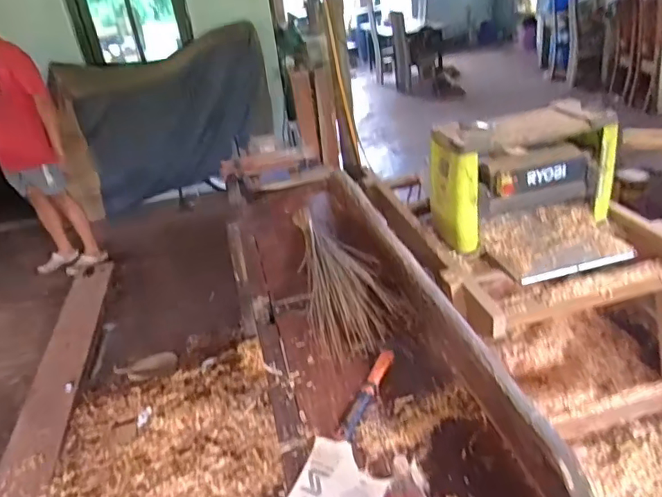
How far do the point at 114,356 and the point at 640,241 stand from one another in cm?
244.0

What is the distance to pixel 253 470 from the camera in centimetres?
174.8

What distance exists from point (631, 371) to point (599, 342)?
0.171 meters

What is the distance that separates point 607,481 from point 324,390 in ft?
3.717

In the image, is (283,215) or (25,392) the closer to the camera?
(283,215)

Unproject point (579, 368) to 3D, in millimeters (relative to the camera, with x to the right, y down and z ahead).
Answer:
(1015, 488, 2070)

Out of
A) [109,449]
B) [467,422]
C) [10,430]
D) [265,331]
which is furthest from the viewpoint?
[10,430]

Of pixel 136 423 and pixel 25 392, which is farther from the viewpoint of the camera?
pixel 25 392

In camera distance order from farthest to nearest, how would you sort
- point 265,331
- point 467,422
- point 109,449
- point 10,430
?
1. point 10,430
2. point 109,449
3. point 265,331
4. point 467,422

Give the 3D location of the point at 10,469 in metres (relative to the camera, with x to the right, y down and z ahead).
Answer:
(-1.192, 0.821, 1.950)

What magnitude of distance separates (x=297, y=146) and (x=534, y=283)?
1254 millimetres

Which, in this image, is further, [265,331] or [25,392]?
[25,392]

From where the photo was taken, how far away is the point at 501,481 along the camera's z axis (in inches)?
34.73

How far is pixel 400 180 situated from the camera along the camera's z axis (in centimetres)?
245.3

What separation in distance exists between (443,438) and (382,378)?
203 millimetres

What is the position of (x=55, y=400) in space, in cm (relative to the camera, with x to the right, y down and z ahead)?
(-119.9, 65.9, 227.7)

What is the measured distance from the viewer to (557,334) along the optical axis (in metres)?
2.114

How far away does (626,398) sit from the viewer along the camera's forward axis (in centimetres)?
166.3

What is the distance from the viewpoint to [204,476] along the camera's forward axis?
5.830 feet

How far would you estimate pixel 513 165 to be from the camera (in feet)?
6.543

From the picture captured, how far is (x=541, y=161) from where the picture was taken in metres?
1.823

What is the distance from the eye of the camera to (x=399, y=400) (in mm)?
1085

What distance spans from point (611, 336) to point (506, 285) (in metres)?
1.142
